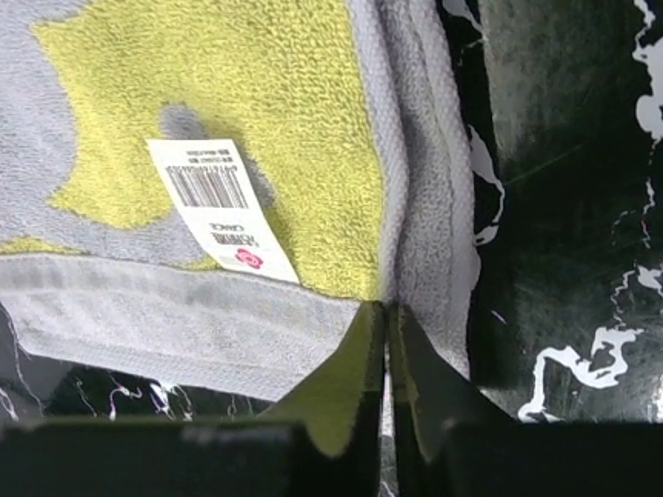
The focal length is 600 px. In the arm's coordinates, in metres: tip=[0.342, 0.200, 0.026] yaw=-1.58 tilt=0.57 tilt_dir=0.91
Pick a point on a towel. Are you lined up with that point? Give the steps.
Towel: at (91, 10)
Spot straight below the gripper: (400, 301)
Offset right in the image ≈ -0.084 m
Offset up in the image ≈ 0.065 m
Image right, in the arm's axes = (cos(yaw), sin(yaw)) = (cos(-1.58), sin(-1.58)) = (-0.009, -1.000)
Image up, in the arm's axes = (-sin(yaw), cos(yaw)) = (1.000, -0.009)
Move = offset right × image right + offset up × image up = -0.084 × (-0.009, -1.000) + 0.065 × (1.000, -0.009) = (0.066, 0.083) m
New position = tip + move = (0.342, 0.200) + (0.066, 0.083) = (0.408, 0.283) m
Length of the move = √(0.066² + 0.083²) = 0.106 m
Lined up (within 0.02 m)? 0.106 ≥ 0.02, so no
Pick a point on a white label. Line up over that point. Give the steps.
White label: at (205, 174)
Spot straight below the gripper: (400, 301)
Offset right in the image ≈ -0.056 m
Offset up in the image ≈ 0.025 m
Image right, in the arm's axes = (cos(yaw), sin(yaw)) = (cos(-1.58), sin(-1.58)) = (-0.009, -1.000)
Image up, in the arm's axes = (-sin(yaw), cos(yaw)) = (1.000, -0.009)
Move = offset right × image right + offset up × image up = -0.056 × (-0.009, -1.000) + 0.025 × (1.000, -0.009) = (0.026, 0.056) m
New position = tip + move = (0.342, 0.200) + (0.026, 0.056) = (0.368, 0.256) m
Length of the move = √(0.026² + 0.056²) = 0.062 m
Lined up to begin with (within 0.02 m)? 0.062 ≥ 0.02, so no
